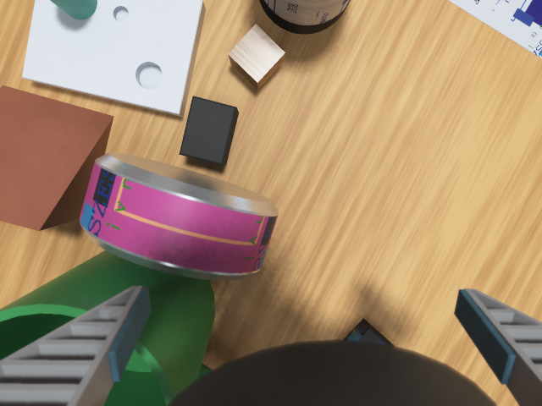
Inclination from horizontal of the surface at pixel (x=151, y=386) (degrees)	90
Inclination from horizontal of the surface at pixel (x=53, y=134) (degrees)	43
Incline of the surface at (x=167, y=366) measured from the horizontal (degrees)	90
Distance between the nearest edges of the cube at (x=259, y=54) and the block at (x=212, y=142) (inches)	0.6
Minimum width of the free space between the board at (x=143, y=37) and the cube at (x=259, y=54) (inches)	0.8
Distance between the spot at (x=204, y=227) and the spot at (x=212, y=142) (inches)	2.7
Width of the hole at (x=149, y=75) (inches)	0.6
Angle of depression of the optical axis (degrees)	84
